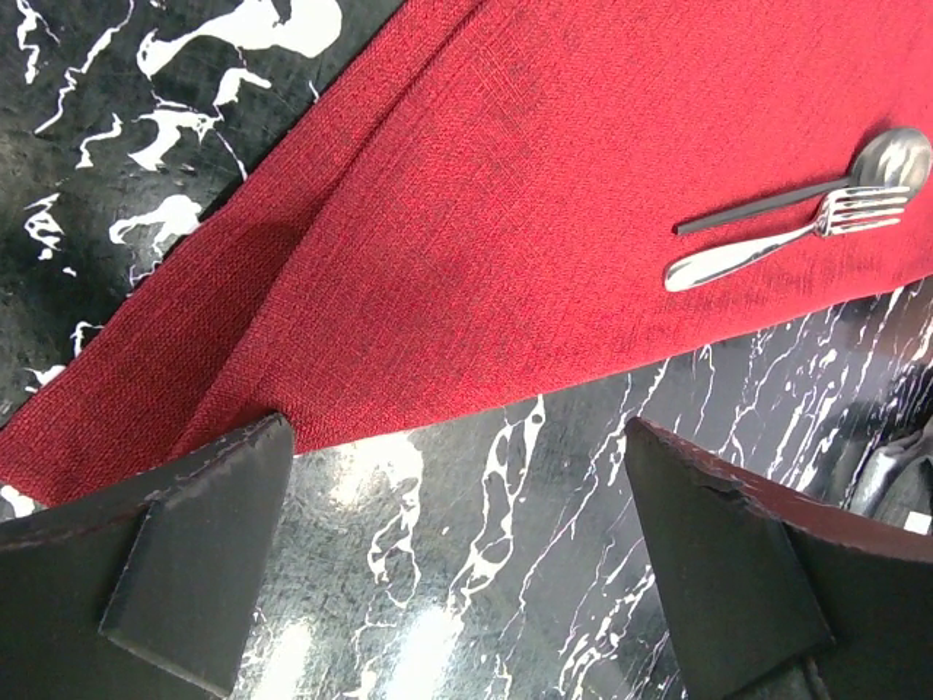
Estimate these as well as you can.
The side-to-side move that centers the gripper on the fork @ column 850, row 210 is 22.2 cm to the right.
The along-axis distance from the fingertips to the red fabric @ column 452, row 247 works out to 5.8 cm.
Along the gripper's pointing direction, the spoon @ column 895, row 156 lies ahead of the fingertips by 20.7 cm.
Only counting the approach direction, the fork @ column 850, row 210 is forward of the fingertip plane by 19.5 cm.
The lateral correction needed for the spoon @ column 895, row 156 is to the right.
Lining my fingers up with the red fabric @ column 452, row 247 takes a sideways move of 0.3 cm to the left.
